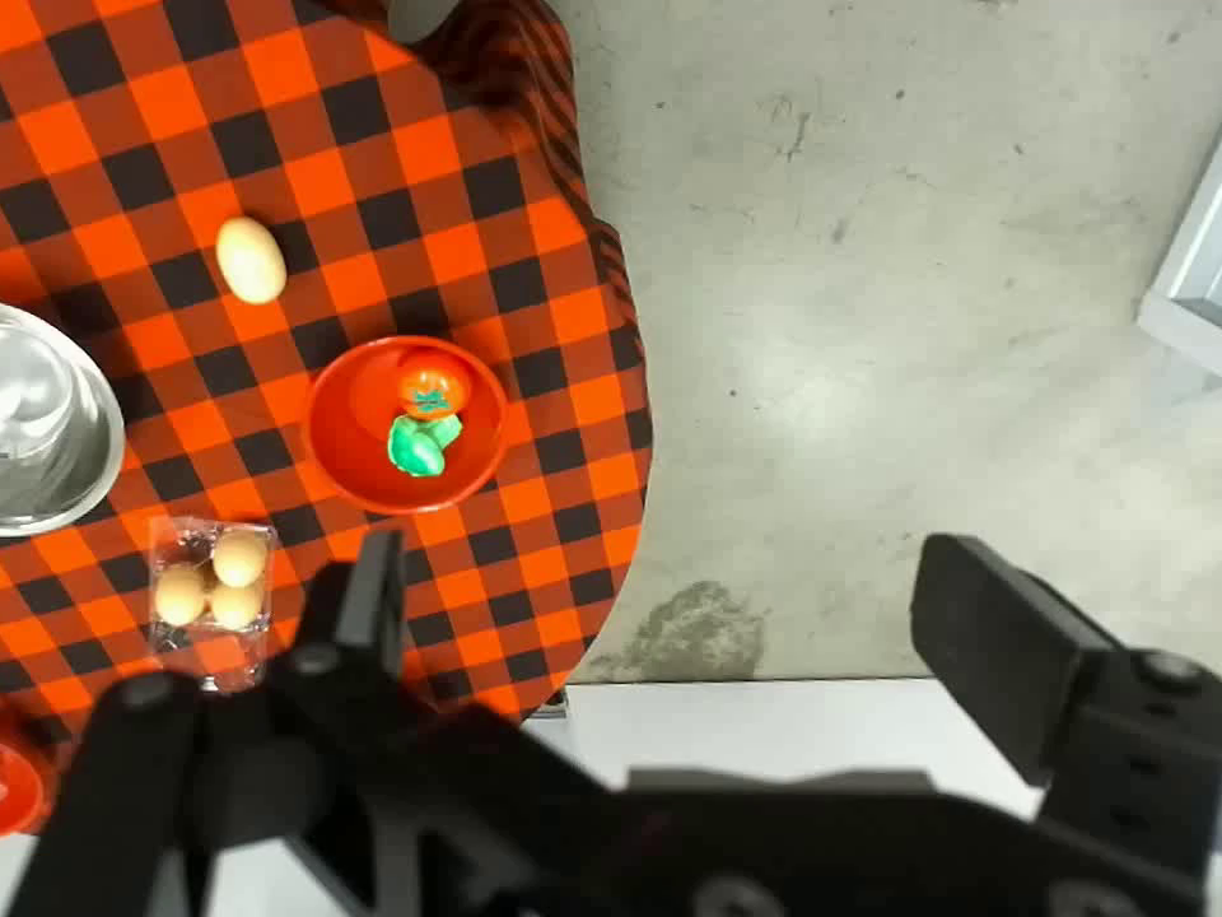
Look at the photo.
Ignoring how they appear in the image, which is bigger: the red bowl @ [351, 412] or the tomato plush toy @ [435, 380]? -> the red bowl
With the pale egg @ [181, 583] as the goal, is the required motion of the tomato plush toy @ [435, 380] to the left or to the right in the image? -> left
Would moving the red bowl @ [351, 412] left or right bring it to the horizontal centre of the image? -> right
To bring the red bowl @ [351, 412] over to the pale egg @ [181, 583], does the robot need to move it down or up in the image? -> down
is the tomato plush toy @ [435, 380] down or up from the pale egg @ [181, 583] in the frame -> up
